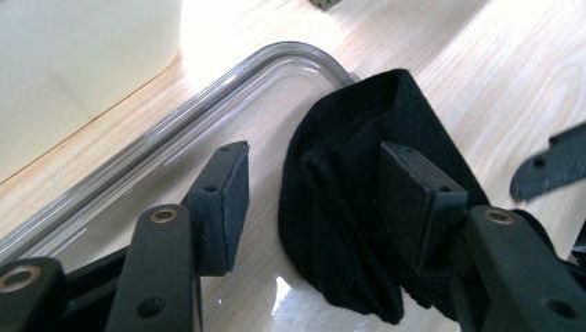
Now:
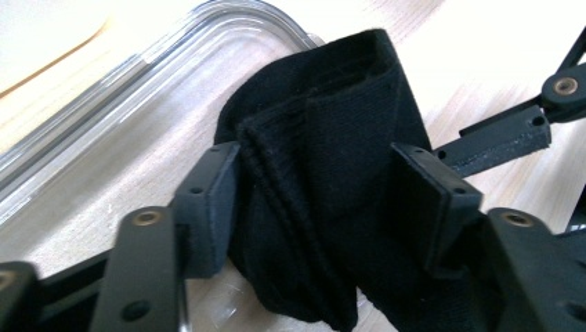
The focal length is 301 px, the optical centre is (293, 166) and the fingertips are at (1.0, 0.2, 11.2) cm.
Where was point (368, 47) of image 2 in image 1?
[394, 83]
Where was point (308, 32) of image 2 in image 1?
[349, 71]
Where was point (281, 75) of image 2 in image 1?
[329, 109]
